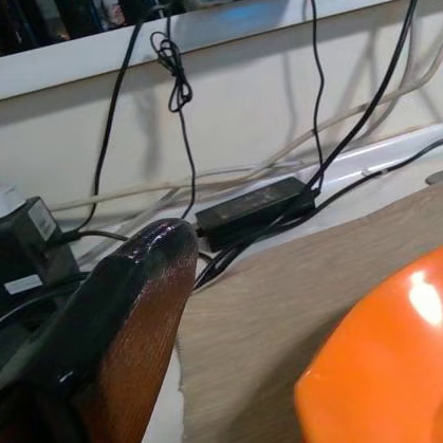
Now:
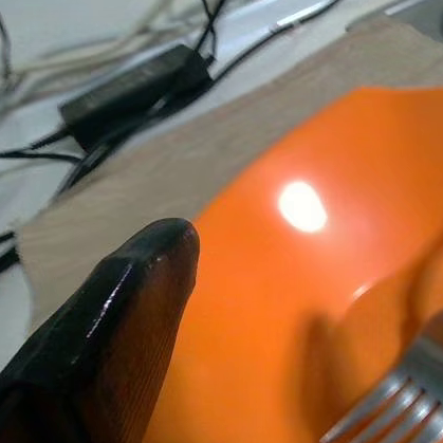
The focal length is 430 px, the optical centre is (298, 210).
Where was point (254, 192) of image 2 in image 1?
[384, 301]
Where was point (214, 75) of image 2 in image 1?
[317, 204]
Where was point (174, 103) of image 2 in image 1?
[286, 222]
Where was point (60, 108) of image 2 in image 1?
[196, 215]
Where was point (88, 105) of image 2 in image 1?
[221, 215]
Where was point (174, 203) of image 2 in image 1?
[293, 302]
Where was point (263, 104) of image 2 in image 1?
[361, 233]
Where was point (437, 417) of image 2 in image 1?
out of view
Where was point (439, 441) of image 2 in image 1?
out of view
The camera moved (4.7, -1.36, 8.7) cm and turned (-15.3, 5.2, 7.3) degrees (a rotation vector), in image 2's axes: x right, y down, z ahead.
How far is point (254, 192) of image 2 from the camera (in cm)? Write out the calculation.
In image 1: (384, 301)
Lens distortion: small
With the camera's turn undone = (384, 301) rotated by (15.3, -5.2, -7.3) degrees = (346, 176)
Parallax in x = 346 − 254 = 92 px
Pixels from centre = 346 − 298 = 48 px
Depth = (focal length × move right − pixels from centre × move ahead) / parallax = (430 × 4.7 − 48 × 8.7) / 92 = (2021 − 417.6) / 92 = 1603.4 / 92 = 17.4 cm
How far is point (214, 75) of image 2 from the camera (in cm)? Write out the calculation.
In image 1: (317, 204)
Lens distortion: small
With the camera's turn undone = (317, 204) rotated by (15.3, -5.2, -7.3) degrees = (269, 86)
Parallax in x = 269 − 214 = 55 px
Pixels from centre = 269 − 298 = -29 px
Depth = (focal length × move right − pixels from centre × move ahead) / parallax = (430 × 4.7 − (-29) × 8.7) / 55 = (2021 − (-252.3)) / 55 = 2273.3 / 55 = 41.3 cm
